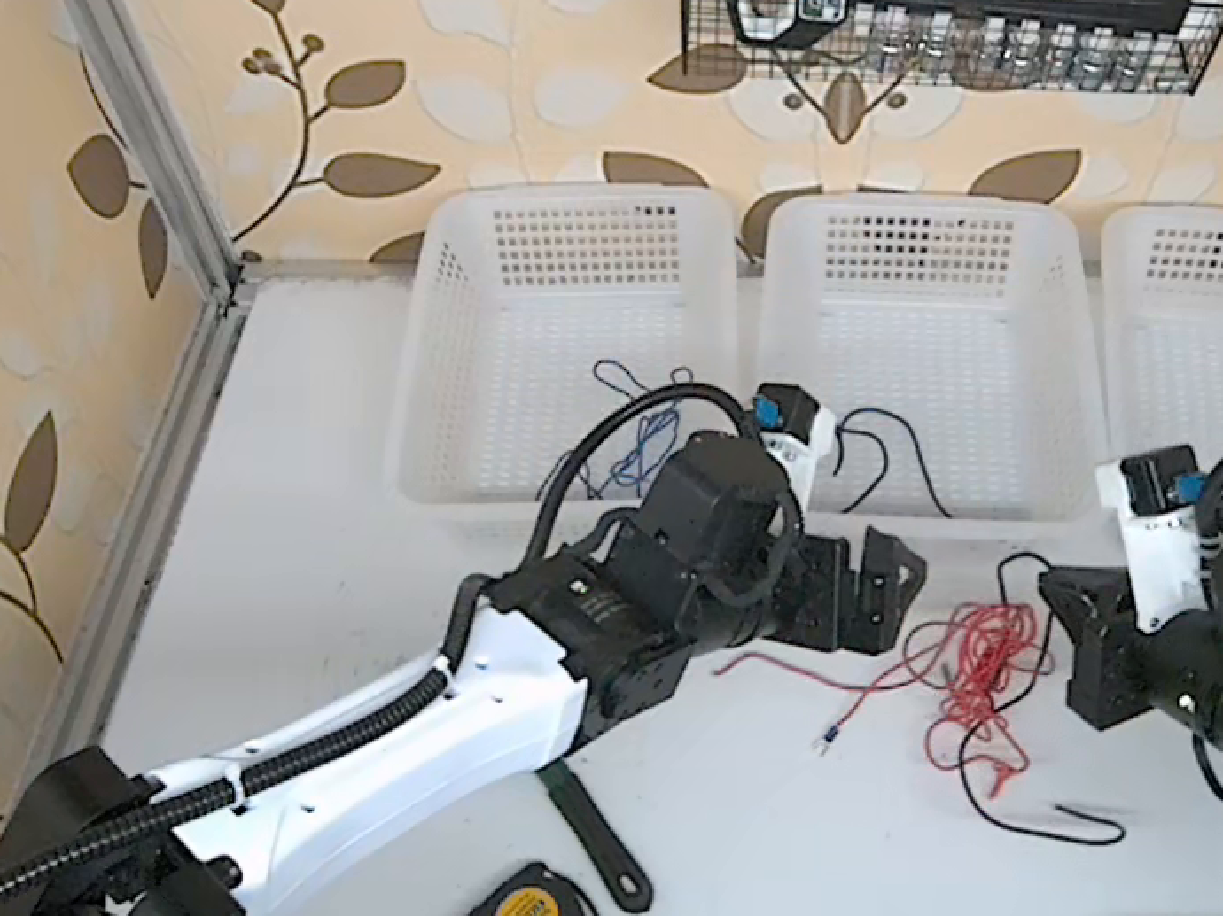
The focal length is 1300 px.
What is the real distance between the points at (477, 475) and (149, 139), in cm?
41.8
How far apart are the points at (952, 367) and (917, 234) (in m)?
0.121
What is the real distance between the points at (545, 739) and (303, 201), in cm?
78.4
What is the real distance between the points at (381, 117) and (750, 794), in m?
0.648
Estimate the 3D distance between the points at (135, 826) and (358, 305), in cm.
83.0
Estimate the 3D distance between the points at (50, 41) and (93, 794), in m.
0.761
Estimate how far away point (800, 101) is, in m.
1.113
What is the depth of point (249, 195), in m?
1.200
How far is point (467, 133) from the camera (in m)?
1.147
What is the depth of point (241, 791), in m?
0.459
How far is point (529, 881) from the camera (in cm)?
84.6
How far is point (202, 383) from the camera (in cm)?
120.5
